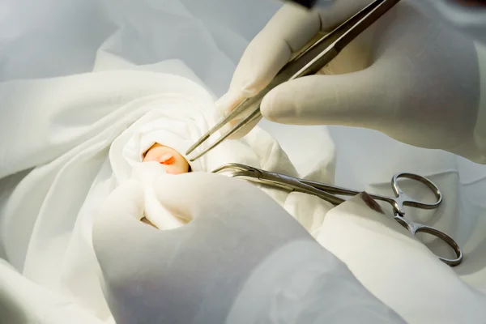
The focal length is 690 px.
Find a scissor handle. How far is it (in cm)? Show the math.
Location: (437, 235)
Opposite edges: (396, 215), (462, 257)
Apparent span = √((462 - 396)² + (257 - 215)²) = 78 px
Physical span ≈ 3.8 cm
Depth = focal length × physical span / apparent span = 690 × 3.8 / 78 = 33.6 cm
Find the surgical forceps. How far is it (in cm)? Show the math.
Location: (347, 192)
Opposite edges: (218, 168), (458, 245)
Apparent span = √((458 - 218)² + (245 - 168)²) = 252 px
Physical span ≈ 12.0 cm
Depth = focal length × physical span / apparent span = 690 × 12.0 / 252 = 32.9 cm
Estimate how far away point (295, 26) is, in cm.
29.7
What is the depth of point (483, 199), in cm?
37.6
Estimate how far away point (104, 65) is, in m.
0.398
